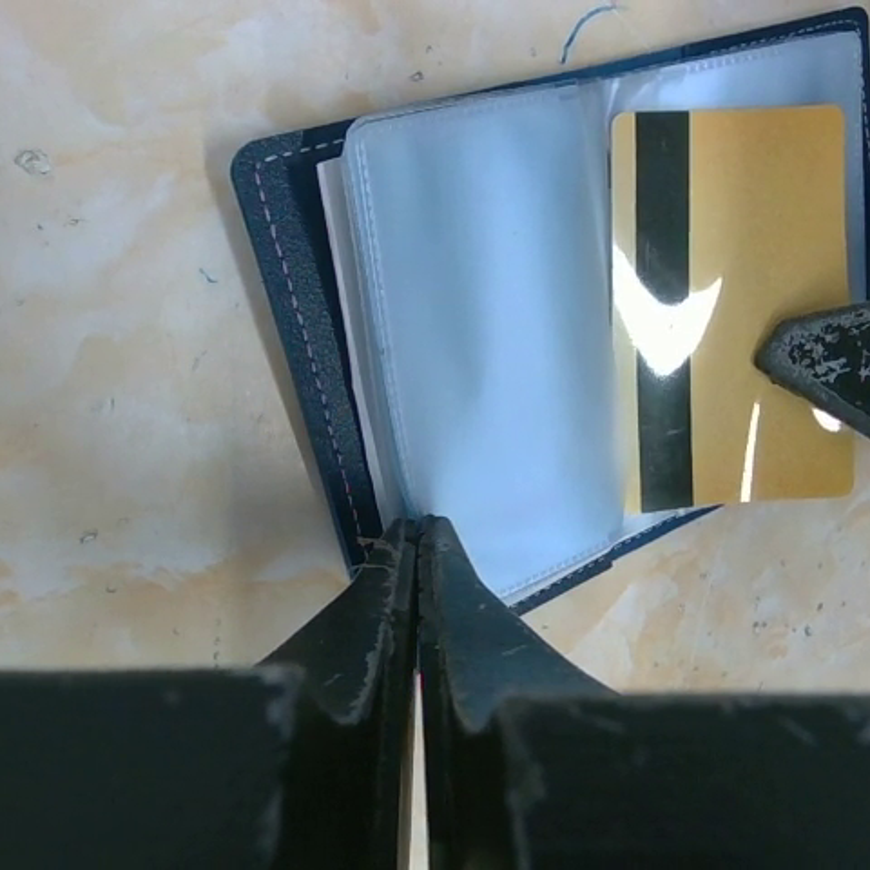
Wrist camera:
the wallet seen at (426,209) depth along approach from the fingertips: 3.3 centimetres
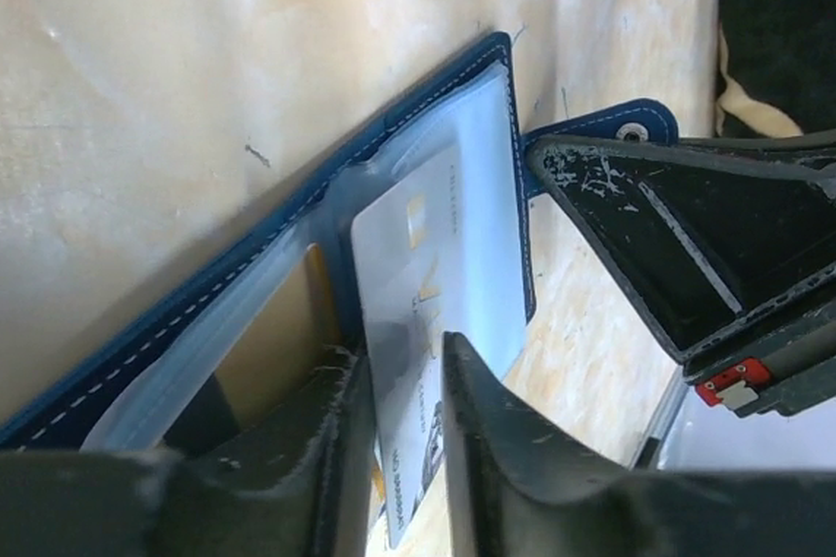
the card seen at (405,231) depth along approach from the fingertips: 1.9 centimetres
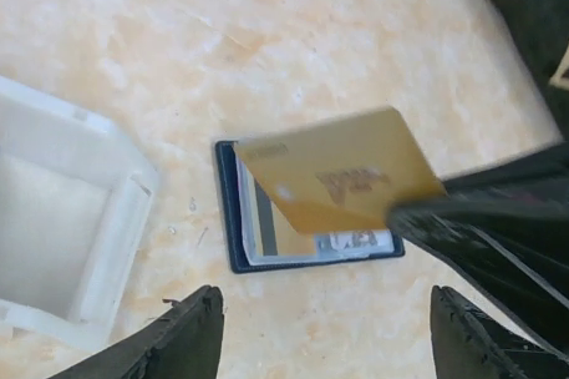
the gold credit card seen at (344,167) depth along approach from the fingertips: 6.3 centimetres
